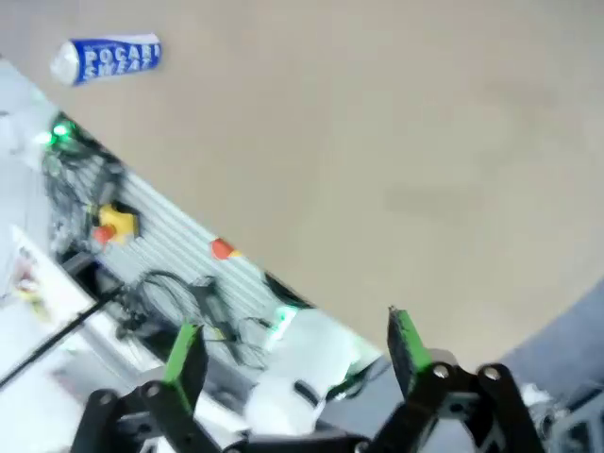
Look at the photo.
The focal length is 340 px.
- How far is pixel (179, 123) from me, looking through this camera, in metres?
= 0.399
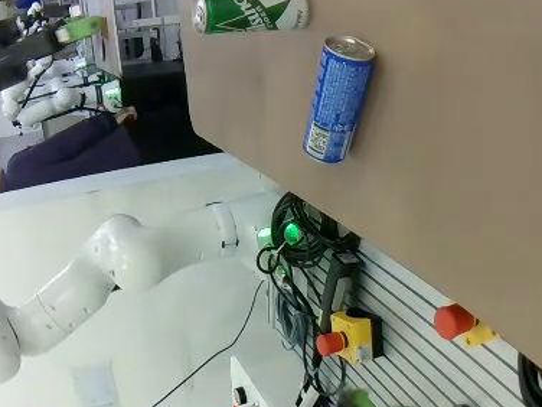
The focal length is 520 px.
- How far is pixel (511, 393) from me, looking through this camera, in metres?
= 0.569
